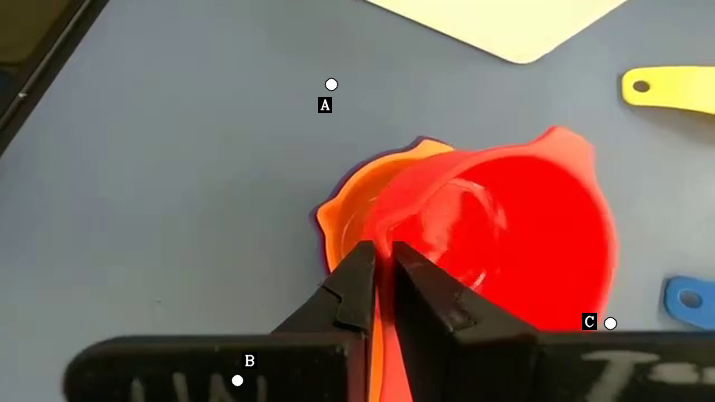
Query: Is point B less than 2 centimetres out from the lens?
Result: no
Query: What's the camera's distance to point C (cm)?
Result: Estimated at 22.3 centimetres.
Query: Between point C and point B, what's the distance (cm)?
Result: Around 25.9 centimetres.
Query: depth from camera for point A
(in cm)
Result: 22.3 centimetres from the camera.
